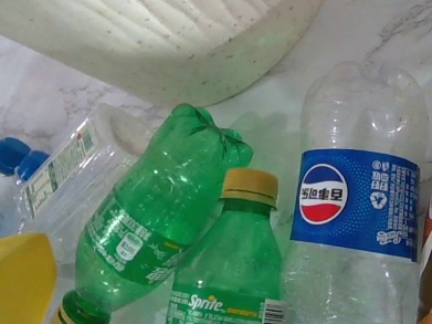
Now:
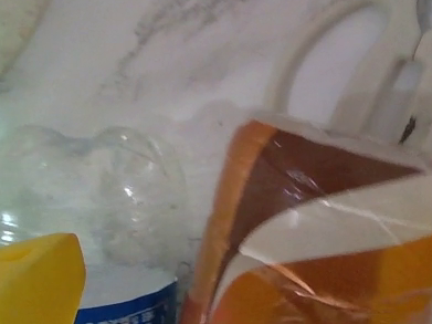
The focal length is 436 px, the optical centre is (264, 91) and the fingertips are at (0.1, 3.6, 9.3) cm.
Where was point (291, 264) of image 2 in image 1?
out of view
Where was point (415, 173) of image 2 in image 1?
out of view
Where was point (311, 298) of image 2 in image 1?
out of view
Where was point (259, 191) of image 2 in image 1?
out of view
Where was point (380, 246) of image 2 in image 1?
out of view
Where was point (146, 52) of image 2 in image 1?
[387, 47]
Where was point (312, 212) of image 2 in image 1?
out of view
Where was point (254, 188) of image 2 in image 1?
out of view
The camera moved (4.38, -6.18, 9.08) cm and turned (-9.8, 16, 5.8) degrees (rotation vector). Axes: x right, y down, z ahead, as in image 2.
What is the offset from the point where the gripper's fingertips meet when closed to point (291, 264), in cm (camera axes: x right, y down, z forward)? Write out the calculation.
Match in image 1: out of view, so can't triangulate
Depth by eye: about 8.3 cm
Right of the camera = (x - centre x) * depth / focal length = (291 - 264) * 8.3 / 436 = 0.5 cm
Down from the camera = (y - centre y) * depth / focal length = (264 - 91) * 8.3 / 436 = 3.3 cm
Offset = (right, down, depth) - fingertips = (0.5, 3.3, 8.3) - (0.1, 3.6, 9.3) = (0.4, -0.3, -1.0) cm
Is that point where the fingertips would close? yes
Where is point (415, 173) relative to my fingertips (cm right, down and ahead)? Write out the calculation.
Match in image 1: out of view, so can't triangulate
Depth by eye: about 8.4 cm
Right of the camera = (x - centre x) * depth / focal length = (415 - 264) * 8.4 / 436 = 2.9 cm
Down from the camera = (y - centre y) * depth / focal length = (173 - 91) * 8.4 / 436 = 1.6 cm
Offset = (right, down, depth) - fingertips = (2.9, 1.6, 8.4) - (0.1, 3.6, 9.3) = (2.8, -2.0, -0.9) cm
Is that point where the fingertips would close? no
